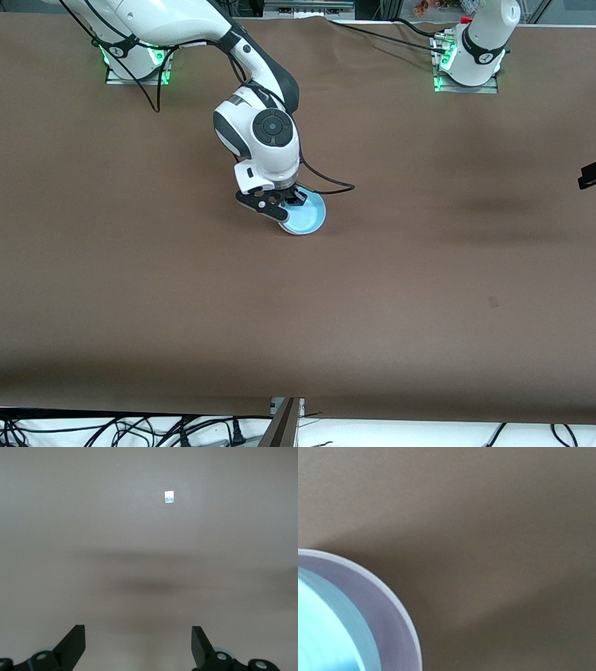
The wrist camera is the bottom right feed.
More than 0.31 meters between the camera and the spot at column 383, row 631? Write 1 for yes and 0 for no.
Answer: 0
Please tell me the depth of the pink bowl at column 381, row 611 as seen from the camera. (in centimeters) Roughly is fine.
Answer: It's roughly 23 centimeters from the lens.
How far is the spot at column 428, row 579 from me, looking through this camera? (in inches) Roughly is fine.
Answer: About 9 inches from the camera.
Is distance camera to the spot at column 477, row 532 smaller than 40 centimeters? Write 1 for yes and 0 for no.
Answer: 1
